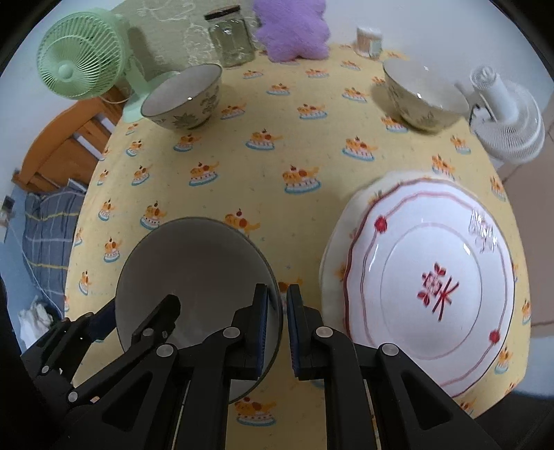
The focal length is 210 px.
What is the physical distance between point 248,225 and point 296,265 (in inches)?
2.36

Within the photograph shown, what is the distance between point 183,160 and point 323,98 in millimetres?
212

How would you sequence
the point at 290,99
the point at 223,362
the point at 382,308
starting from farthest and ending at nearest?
1. the point at 290,99
2. the point at 382,308
3. the point at 223,362

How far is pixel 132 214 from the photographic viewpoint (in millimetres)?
235

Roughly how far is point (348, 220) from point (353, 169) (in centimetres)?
8.8

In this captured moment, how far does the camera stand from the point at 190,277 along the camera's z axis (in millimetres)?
147

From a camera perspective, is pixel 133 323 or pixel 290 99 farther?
pixel 290 99

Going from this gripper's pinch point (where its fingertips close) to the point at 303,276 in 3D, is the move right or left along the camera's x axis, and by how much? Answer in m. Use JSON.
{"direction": "right", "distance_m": 0.023}

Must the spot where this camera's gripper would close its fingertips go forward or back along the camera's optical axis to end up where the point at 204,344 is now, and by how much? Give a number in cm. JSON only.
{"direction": "back", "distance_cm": 5.9}

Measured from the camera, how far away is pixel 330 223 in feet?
0.629

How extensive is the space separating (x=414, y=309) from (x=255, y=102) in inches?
12.57

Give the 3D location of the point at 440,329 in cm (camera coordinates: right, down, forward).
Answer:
(13.4, 7.5, 12.2)

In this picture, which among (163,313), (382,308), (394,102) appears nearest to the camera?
(163,313)

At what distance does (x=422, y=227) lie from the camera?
14.6cm

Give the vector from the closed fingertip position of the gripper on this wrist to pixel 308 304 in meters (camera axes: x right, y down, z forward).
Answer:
(0.027, 0.020, 0.042)

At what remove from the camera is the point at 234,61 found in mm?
313

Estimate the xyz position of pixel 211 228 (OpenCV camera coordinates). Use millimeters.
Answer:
(-41, -6, 132)

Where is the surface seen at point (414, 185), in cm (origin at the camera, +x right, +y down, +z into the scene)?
(11.1, -4.1, 14.0)

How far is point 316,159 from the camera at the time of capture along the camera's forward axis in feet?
0.712

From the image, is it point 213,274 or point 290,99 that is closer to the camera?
point 213,274

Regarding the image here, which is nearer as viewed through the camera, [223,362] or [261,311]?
[223,362]

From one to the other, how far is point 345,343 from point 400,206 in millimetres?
115

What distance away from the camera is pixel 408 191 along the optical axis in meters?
0.140

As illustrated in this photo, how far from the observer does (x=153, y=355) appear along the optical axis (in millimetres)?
62

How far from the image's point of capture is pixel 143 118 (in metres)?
0.316

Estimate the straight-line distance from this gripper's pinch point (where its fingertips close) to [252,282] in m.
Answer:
0.018
